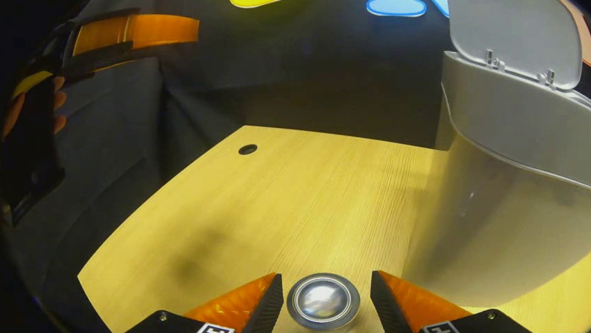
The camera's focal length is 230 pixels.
Which has the larger depth value, the surface at (487, 204) or the surface at (195, 93)?
[1] the surface at (487, 204)
[2] the surface at (195, 93)
-> [2]
How far away does the surface at (177, 275) sit from the point where this was shot?
[1] 0.285 meters
[2] 1.072 meters
[3] 0.553 meters
[4] 0.147 meters
-> [1]
How far does the surface at (177, 275) sit from the surface at (179, 97)?
[1] 0.215 meters
[2] 1.069 meters
[3] 0.367 meters
[4] 0.627 meters
-> [4]
What is the depth value of the surface at (266, 111)?
[1] 0.634 meters
[2] 0.310 meters
-> [1]
What depth would a depth sensor at the camera report for the surface at (179, 97)?
[1] 2.066 meters
[2] 0.654 meters
[3] 0.368 meters
[4] 1.162 meters
-> [2]
From where the camera stands, is the surface at (372, 158) or the surface at (154, 268) closer?
[1] the surface at (154, 268)
[2] the surface at (372, 158)
-> [1]
Estimate the real-world distance between the surface at (487, 204) and the surface at (154, 268).
[1] 0.274 meters
[2] 0.461 meters
-> [2]
